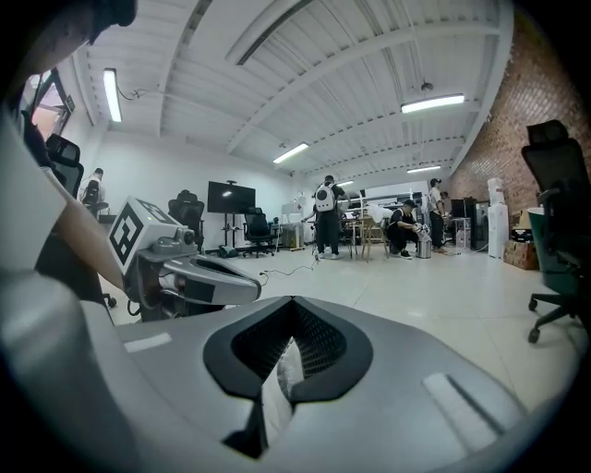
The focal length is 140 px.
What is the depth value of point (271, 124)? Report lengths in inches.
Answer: Point (271, 124) sits about 105 in away.
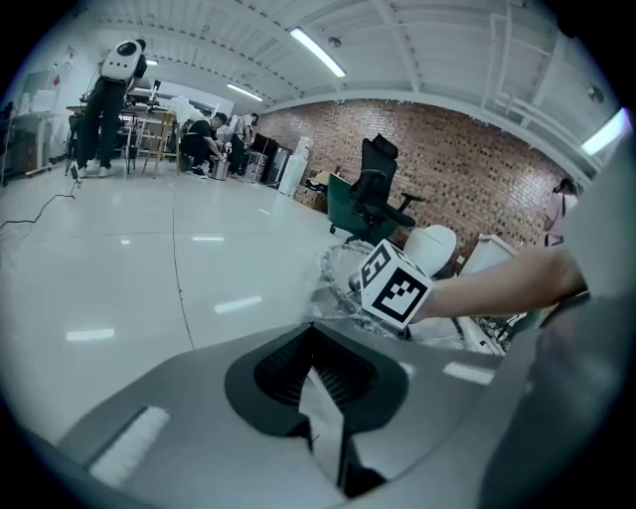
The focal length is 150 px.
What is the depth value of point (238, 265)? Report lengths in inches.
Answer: Point (238, 265) sits about 21 in away.
